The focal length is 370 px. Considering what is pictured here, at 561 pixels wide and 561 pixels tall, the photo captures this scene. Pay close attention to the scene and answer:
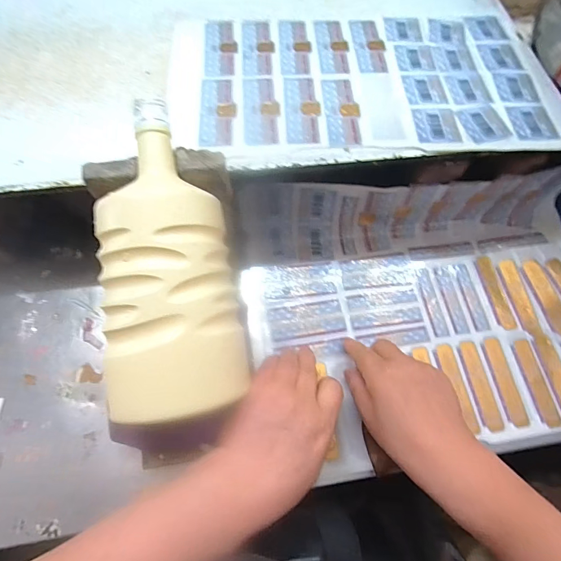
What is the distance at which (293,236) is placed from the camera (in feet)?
1.464

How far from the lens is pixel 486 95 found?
1.267 feet

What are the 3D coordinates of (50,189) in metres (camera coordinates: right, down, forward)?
(-0.211, -0.083, 0.337)

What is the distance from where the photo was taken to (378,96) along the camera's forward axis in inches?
15.16

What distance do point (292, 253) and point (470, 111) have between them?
0.239m

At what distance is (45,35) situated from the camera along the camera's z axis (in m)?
0.423

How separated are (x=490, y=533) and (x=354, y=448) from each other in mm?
124

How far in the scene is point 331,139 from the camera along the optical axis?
14.11 inches

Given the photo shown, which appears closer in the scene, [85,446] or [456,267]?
[85,446]

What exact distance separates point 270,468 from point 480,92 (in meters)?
0.419

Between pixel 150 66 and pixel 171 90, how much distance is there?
0.049 metres

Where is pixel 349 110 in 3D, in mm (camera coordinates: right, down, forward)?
(70, -173, 375)

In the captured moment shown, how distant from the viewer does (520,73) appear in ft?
1.307

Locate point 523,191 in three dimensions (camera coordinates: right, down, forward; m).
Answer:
(0.283, -0.104, 0.427)

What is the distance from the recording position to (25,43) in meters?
0.416

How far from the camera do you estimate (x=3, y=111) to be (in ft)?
1.223

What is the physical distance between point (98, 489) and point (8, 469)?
0.294ft

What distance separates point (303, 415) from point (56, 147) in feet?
1.123

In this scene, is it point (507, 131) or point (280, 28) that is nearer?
point (507, 131)

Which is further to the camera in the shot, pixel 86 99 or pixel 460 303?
pixel 460 303

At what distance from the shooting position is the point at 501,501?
0.272 m
